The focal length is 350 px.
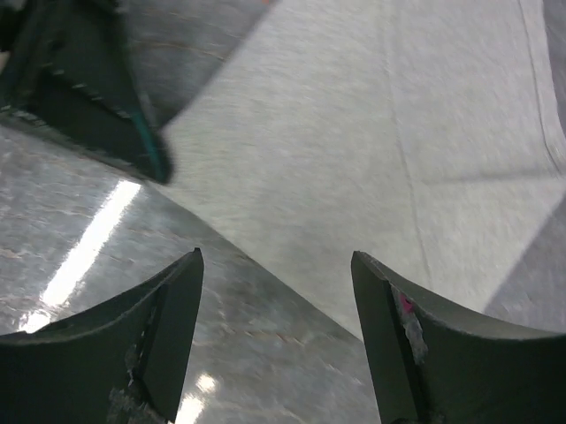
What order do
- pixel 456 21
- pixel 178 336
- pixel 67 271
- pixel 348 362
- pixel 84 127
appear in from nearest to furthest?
1. pixel 178 336
2. pixel 84 127
3. pixel 67 271
4. pixel 348 362
5. pixel 456 21

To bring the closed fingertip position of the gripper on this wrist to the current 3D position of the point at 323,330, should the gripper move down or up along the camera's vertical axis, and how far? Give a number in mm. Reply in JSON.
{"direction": "down", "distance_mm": 57}

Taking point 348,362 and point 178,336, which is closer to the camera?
point 178,336

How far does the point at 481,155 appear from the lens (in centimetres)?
25.5

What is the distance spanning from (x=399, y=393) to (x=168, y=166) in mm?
156

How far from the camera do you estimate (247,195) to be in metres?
0.223

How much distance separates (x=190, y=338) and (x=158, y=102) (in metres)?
0.151

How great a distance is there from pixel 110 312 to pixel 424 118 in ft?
0.777

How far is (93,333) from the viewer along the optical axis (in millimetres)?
69

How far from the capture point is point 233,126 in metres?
0.223

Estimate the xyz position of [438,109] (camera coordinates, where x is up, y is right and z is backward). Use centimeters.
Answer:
(7.6, 11.4, -25.0)

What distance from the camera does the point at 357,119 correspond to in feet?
0.783

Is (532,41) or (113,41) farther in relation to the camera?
(532,41)

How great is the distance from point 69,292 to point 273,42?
0.666ft

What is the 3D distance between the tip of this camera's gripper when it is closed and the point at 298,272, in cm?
8.1

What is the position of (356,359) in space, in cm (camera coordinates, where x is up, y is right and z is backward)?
(-9.8, 5.1, -23.0)

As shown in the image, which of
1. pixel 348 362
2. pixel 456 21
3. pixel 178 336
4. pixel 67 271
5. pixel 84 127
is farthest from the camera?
pixel 456 21

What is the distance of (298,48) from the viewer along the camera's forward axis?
23.4 centimetres

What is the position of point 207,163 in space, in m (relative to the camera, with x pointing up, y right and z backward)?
(0.031, -0.047, -0.219)

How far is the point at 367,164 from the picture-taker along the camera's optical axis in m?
0.239

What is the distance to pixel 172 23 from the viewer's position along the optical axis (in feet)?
0.722

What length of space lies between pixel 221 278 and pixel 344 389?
0.362ft

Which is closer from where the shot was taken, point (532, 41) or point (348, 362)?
point (348, 362)

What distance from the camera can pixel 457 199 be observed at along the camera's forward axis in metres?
0.250

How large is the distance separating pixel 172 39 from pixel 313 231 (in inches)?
6.05

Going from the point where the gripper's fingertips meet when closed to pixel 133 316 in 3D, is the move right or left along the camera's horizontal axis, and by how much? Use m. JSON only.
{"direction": "left", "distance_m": 0.034}

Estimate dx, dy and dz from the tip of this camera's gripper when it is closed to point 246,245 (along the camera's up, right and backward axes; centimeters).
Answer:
(0.0, -2.0, -7.2)
